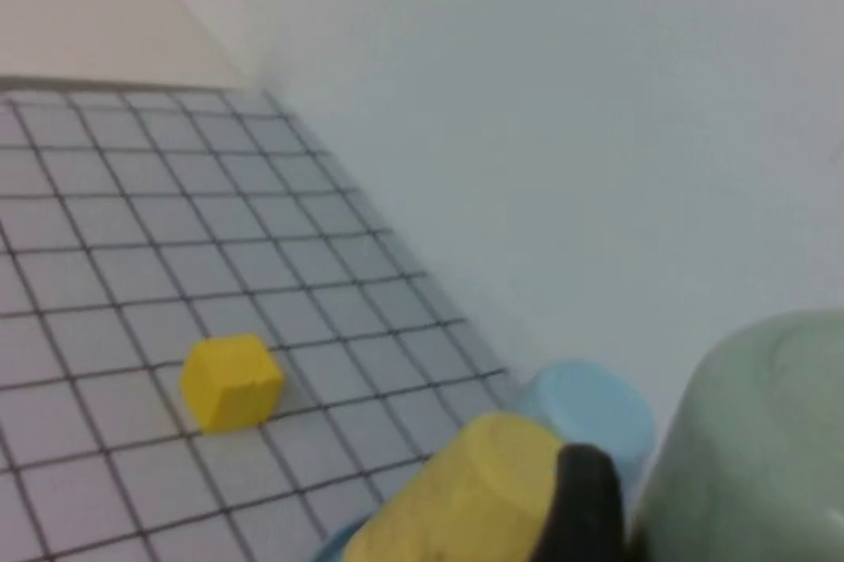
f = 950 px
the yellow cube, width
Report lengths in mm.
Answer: 50 mm, roughly.
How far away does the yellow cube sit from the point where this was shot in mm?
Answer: Roughly 469 mm from the viewpoint.
